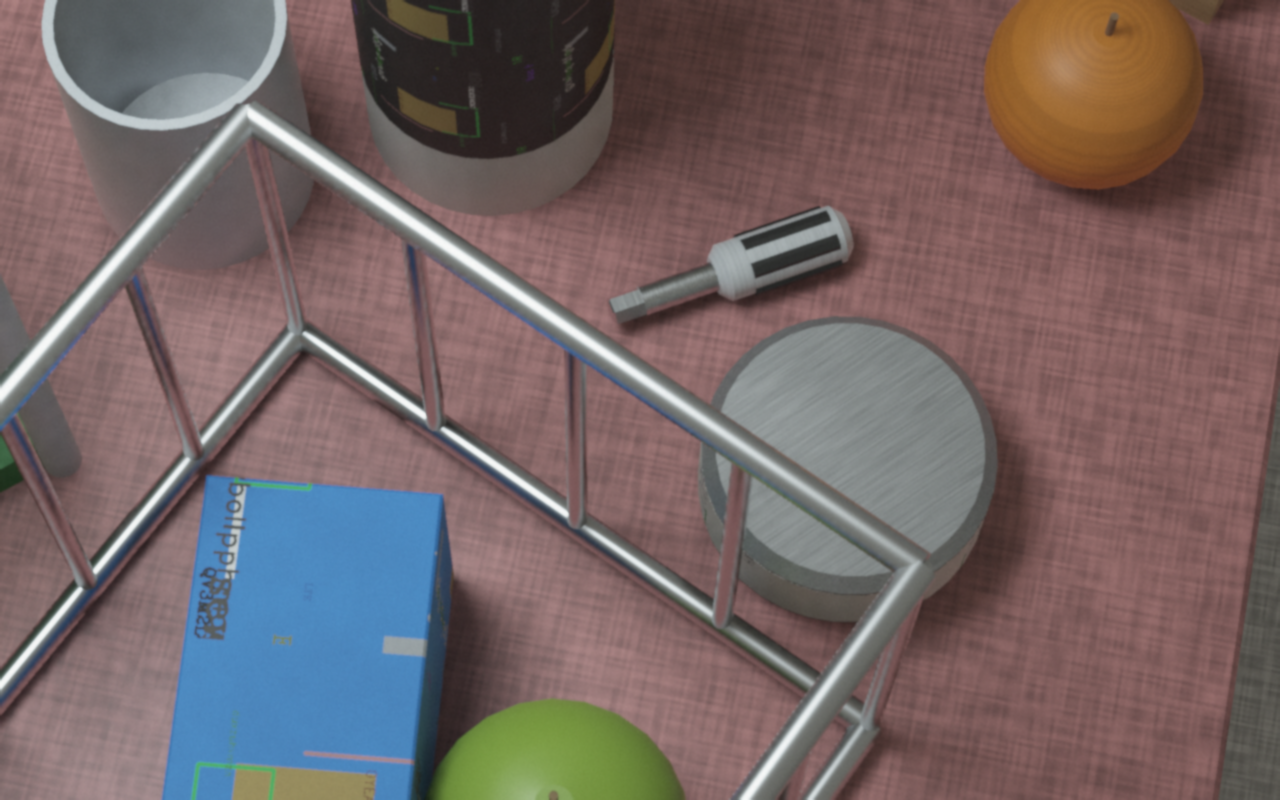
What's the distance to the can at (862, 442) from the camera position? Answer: Roughly 86.6 cm
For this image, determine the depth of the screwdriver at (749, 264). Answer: Roughly 90.5 cm
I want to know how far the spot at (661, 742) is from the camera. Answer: Roughly 87.0 cm
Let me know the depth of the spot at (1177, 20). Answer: Roughly 89.9 cm
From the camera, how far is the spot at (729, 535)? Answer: Roughly 79.5 cm
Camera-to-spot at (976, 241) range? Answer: Roughly 92.8 cm
